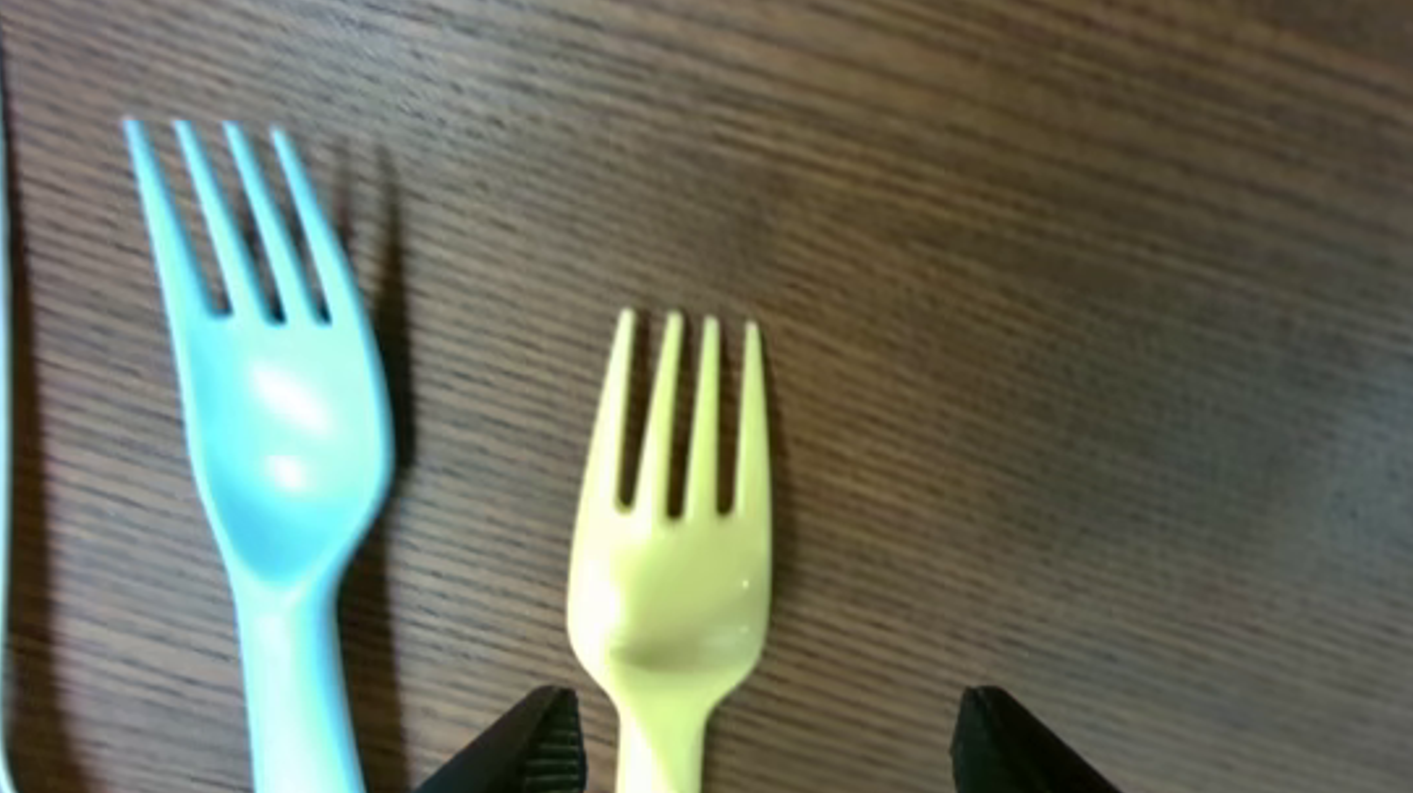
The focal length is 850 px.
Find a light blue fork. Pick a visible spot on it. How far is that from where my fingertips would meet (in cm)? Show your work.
Where the fingertips would meet: at (770, 727), depth ≈ 9.5 cm
Light blue fork: at (281, 375), depth ≈ 10.5 cm
Forward = object depth - fingertip depth = 10.5 - 9.5 = 1.0 cm
Right of the fingertips ≈ -6.1 cm
Down from the fingertips ≈ -4.0 cm
Straight-line distance = √(forward² + right² + down²) = √(1.0² + (-6.1)² + (-4.0)²) = 7.4 cm
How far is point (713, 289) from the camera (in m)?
0.107
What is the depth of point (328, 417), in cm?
10.6
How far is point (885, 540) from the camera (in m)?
0.119
